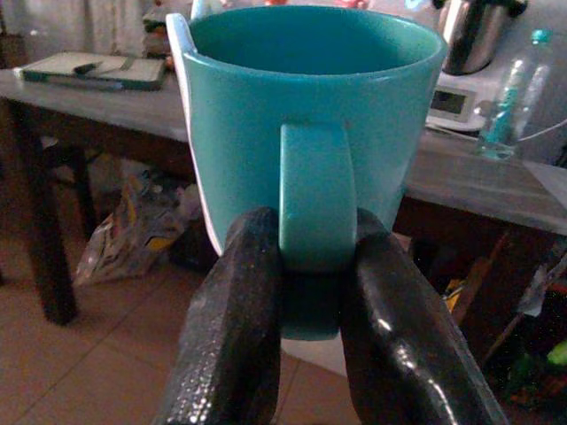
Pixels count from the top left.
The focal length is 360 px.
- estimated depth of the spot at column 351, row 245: 71 mm
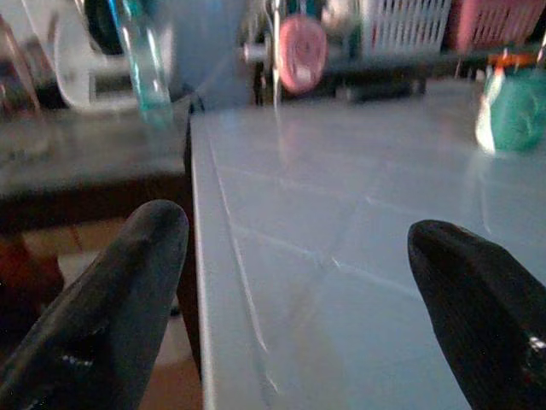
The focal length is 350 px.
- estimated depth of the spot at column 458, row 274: 75 mm
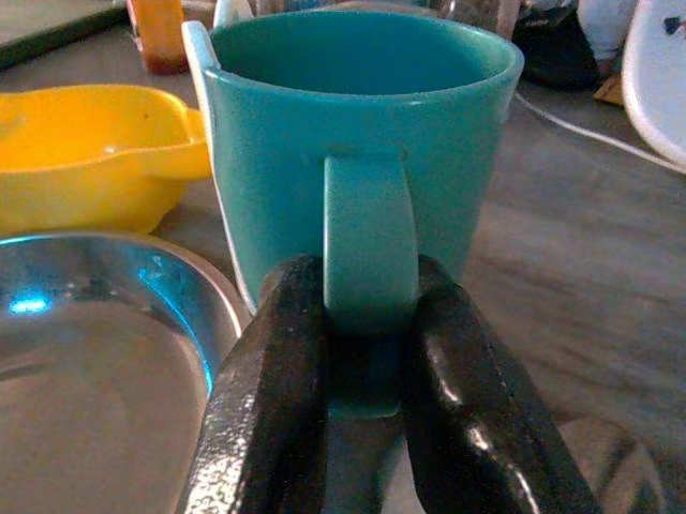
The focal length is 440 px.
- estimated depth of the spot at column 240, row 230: 109 mm
